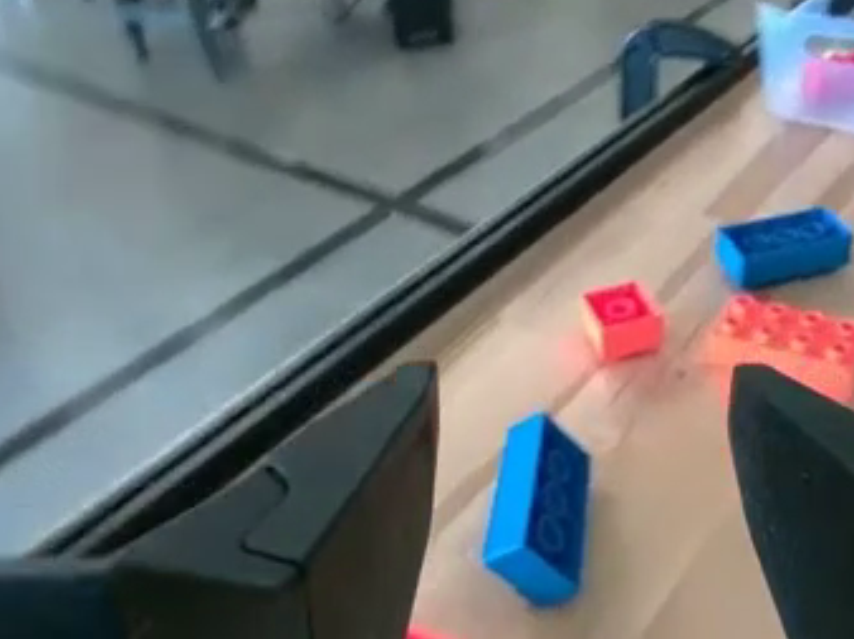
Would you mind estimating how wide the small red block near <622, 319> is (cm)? 3.6 centimetres
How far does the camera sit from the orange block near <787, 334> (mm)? 369 millimetres
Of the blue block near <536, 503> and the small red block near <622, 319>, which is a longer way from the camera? The small red block
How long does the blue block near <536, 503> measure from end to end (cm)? 7.0 centimetres
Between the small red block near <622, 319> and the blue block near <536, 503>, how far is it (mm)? 120 millimetres
